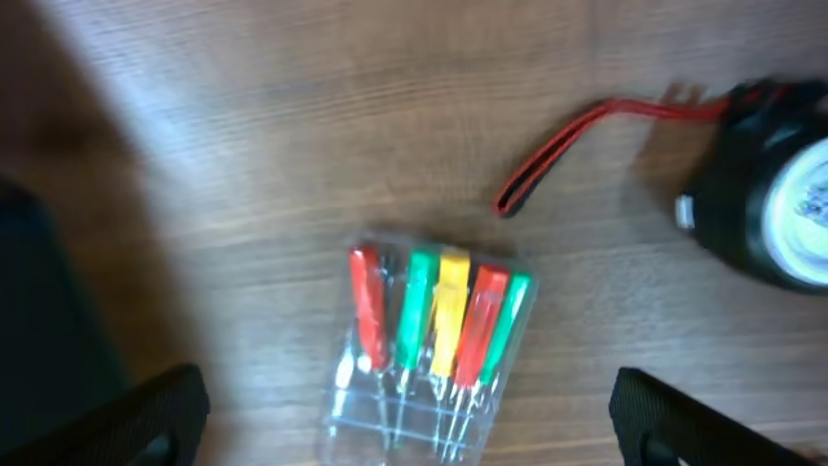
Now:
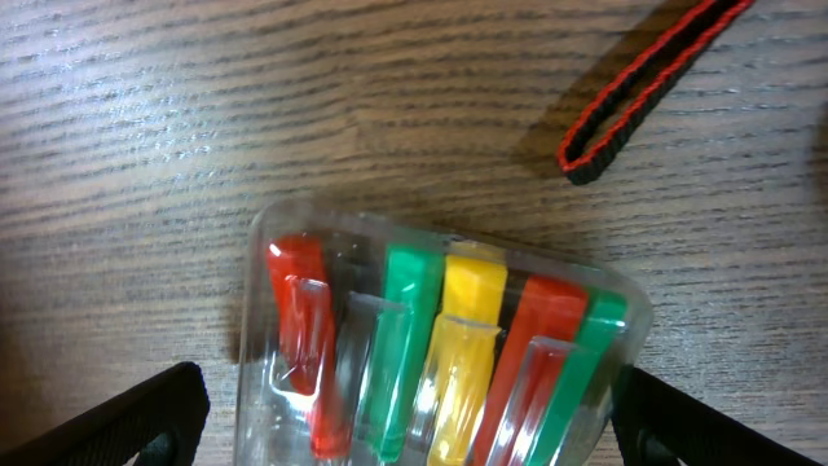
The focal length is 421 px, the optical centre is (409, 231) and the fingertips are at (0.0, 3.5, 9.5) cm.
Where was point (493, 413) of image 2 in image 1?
[466, 336]
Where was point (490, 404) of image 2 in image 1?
[464, 332]
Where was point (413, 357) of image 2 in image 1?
[425, 308]
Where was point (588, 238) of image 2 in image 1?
[512, 246]
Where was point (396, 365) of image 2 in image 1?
[416, 313]
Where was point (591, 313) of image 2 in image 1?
[513, 282]
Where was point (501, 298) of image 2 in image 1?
[468, 275]
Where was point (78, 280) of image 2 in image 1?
[233, 273]
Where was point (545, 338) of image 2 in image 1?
[490, 295]
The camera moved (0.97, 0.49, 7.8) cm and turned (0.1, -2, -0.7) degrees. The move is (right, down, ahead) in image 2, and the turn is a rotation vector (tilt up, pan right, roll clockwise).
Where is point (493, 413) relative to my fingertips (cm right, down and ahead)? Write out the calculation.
Same point in image 1: (466, 336)
Lens distortion: small
With the camera's turn undone = (466, 336) rotated by (-0.1, 2, 0.7) degrees = (480, 338)
Parallax in y = 338 - 413 = -75 px
Pixels from centre = 338 - 231 = 107 px
Depth = (focal length * move down - pixels from centre * move ahead) / parallax = (421 * 0.49 - 107 * 7.8) / (-75) = (206.29 - 834.6) / (-75) = -628.31 / (-75) = 8.4 cm
Right of the camera = (x - centre x) * depth / focal length = (493 - 409) * 8.4 / 421 = 1.7 cm
Down from the camera = (y - centre y) * depth / focal length = (413 - 231) * 8.4 / 421 = 3.6 cm
Offset = (right, down, depth) - fingertips = (1.7, 3.6, 8.4) - (0.0, 3.5, 9.5) = (1.7, 0.1, -1.1) cm
Would closing now pinch that exact spot? yes
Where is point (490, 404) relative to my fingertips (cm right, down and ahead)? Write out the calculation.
Same point in image 1: (464, 332)
Lens distortion: small
With the camera's turn undone = (464, 332) rotated by (-0.1, 2, 0.7) degrees = (478, 334)
Parallax in y = 334 - 404 = -70 px
Pixels from centre = 334 - 231 = 103 px
Depth = (focal length * move down - pixels from centre * move ahead) / parallax = (421 * 0.49 - 103 * 7.8) / (-70) = (206.29 - 803.4) / (-70) = -597.11 / (-70) = 8.5 cm
Right of the camera = (x - centre x) * depth / focal length = (490 - 409) * 8.5 / 421 = 1.6 cm
Down from the camera = (y - centre y) * depth / focal length = (404 - 231) * 8.5 / 421 = 3.5 cm
Offset = (right, down, depth) - fingertips = (1.6, 3.5, 8.5) - (0.0, 3.5, 9.5) = (1.6, 0.0, -1.0) cm
Would closing now pinch that exact spot? yes
